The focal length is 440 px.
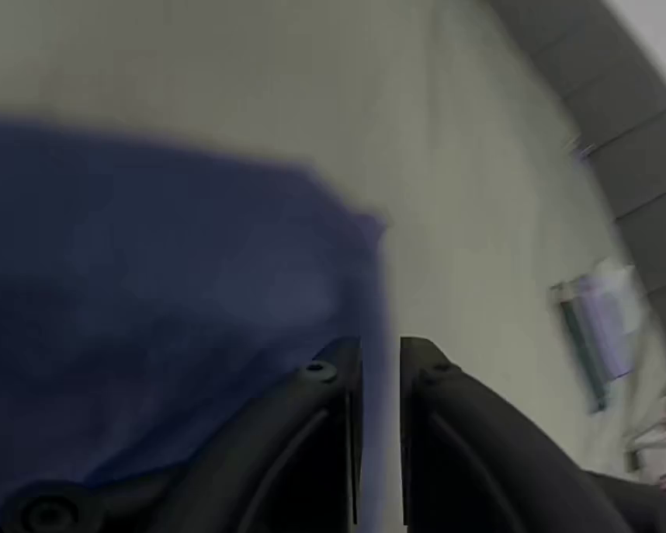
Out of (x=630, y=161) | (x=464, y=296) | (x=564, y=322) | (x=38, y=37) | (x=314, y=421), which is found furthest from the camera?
(x=630, y=161)

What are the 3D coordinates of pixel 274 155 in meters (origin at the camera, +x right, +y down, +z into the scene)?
(-0.031, -0.056, 0.220)

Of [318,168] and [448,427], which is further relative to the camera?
[318,168]

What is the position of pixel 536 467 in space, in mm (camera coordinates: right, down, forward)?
(30, 33, 60)

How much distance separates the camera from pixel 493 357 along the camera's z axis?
28.5cm

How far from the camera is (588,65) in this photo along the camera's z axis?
800 millimetres

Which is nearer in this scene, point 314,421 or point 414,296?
point 314,421

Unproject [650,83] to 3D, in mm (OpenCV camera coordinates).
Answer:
(658, -345, 695)

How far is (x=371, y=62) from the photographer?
1.075ft

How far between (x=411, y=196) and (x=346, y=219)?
69mm

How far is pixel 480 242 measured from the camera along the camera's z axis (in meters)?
0.33

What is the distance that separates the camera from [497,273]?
1.071ft

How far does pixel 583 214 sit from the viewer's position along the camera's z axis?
0.57 meters

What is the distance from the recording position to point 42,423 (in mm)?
110

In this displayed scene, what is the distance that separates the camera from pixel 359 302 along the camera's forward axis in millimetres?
222

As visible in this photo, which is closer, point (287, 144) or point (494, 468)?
point (494, 468)

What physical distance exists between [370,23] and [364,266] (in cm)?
25.4

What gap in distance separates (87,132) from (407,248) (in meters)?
0.18

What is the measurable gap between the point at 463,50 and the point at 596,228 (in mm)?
334

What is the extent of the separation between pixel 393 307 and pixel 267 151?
106mm

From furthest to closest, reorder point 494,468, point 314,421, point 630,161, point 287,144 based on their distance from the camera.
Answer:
point 630,161, point 287,144, point 314,421, point 494,468

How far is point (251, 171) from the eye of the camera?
20.6 centimetres

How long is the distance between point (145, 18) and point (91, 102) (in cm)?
6.8
